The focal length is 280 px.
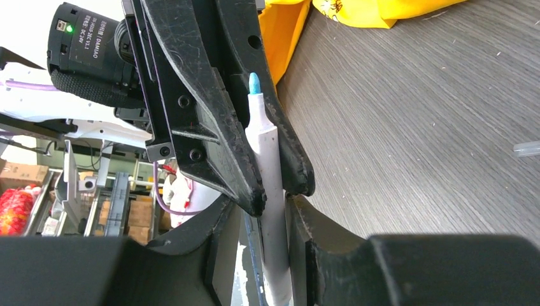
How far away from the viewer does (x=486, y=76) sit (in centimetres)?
22.3

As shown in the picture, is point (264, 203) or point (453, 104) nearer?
point (264, 203)

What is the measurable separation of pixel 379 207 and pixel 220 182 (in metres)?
0.222

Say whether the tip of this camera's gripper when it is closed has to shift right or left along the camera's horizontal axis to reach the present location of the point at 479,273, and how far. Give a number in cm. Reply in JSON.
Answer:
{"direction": "right", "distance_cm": 2.7}

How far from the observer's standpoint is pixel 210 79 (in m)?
0.118

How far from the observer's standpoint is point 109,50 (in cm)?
19.4

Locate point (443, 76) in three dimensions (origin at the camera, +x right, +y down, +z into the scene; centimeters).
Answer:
(16.6, -7.4, 25.6)

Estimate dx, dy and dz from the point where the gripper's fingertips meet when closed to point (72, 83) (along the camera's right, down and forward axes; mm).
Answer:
(-138, -71, 49)

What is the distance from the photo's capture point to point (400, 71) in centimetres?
30.0

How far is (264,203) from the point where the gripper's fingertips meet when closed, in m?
0.049

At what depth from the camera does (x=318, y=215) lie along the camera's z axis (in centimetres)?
9.8

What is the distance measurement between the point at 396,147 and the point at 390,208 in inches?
2.51

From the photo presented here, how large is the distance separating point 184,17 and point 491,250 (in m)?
0.137

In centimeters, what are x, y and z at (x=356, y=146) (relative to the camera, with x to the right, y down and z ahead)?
(11.0, -1.1, 33.6)

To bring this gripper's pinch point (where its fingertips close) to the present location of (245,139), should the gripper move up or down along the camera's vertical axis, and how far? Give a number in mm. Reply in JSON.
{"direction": "up", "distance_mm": 24}

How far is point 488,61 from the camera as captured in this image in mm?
225

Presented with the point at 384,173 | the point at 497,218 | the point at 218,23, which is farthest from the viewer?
the point at 384,173

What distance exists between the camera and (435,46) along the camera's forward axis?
0.269 meters

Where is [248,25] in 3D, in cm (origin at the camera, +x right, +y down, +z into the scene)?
(-0.9, -6.6, 13.7)

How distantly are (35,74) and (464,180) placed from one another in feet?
1.524

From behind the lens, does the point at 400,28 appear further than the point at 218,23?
Yes

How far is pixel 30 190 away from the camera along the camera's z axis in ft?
11.623

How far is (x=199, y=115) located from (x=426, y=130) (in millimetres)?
221

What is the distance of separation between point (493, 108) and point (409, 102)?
7.6cm

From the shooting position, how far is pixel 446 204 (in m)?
0.233

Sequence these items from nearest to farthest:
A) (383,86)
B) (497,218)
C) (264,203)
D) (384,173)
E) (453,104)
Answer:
1. (264,203)
2. (497,218)
3. (453,104)
4. (384,173)
5. (383,86)

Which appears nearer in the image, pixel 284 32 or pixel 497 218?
pixel 497 218
